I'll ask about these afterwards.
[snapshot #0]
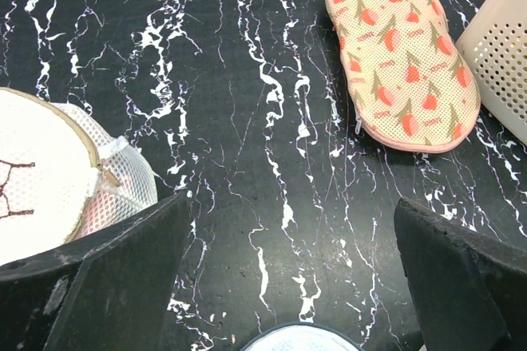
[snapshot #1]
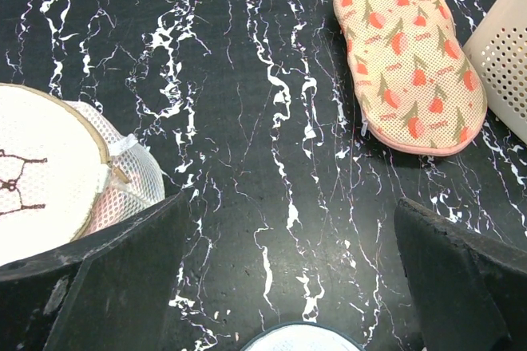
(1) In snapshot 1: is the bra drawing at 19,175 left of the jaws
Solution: yes
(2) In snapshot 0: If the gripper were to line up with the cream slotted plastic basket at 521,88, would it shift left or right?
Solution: right
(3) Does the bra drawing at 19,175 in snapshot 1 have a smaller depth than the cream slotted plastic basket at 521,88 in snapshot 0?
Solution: yes
